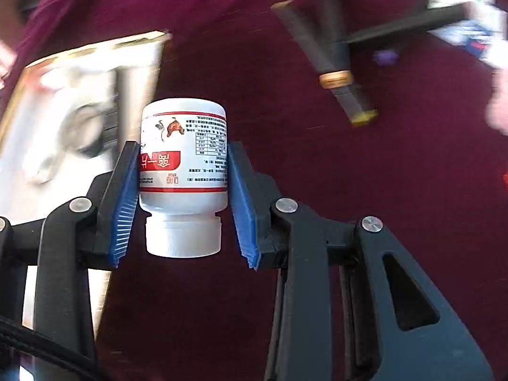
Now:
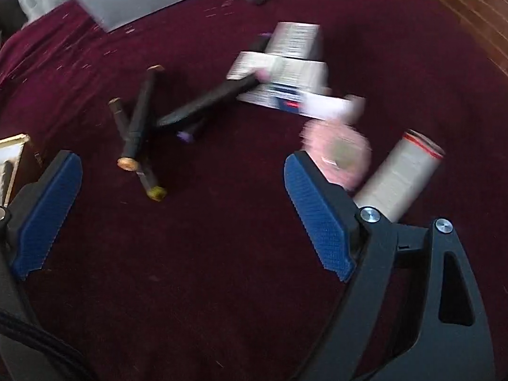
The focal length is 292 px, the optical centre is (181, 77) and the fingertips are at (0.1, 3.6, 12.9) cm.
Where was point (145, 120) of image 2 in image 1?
[342, 31]
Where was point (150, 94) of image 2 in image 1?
[339, 3]
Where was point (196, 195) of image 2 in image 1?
[405, 127]
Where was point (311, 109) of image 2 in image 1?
[494, 56]
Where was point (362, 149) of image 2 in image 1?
out of view
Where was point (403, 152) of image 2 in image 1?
out of view
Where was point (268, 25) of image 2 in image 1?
out of view
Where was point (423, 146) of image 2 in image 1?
out of view
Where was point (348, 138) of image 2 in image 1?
out of view
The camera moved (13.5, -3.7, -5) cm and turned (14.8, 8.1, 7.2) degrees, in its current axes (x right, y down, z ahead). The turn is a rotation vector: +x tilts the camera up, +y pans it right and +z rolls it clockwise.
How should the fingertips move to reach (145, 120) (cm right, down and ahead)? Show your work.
Same point in image 1: (342, 31)
Lens distortion: too large to triangulate
Depth ≈ 29.0 cm
Right of the camera = (x - centre x) × depth / focal length = (145 - 181) × 29.0 / 292 = -3.6 cm
Down from the camera = (y - centre y) × depth / focal length = (120 - 77) × 29.0 / 292 = 4.3 cm
From the fingertips = (right, down, depth) - fingertips = (-3.6, 4.3, 29.0) - (0.1, 3.6, 12.9) = (-3.7, 0.7, 16.1) cm
Between the fingers? no
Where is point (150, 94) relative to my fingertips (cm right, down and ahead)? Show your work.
Same point in image 1: (339, 3)
Lens distortion: too large to triangulate
Depth ≈ 32.1 cm
Right of the camera = (x - centre x) × depth / focal length = (150 - 181) × 32.1 / 292 = -3.4 cm
Down from the camera = (y - centre y) × depth / focal length = (94 - 77) × 32.1 / 292 = 1.9 cm
From the fingertips = (right, down, depth) - fingertips = (-3.4, 1.9, 32.1) - (0.1, 3.6, 12.9) = (-3.5, -1.7, 19.2) cm
Between the fingers? no
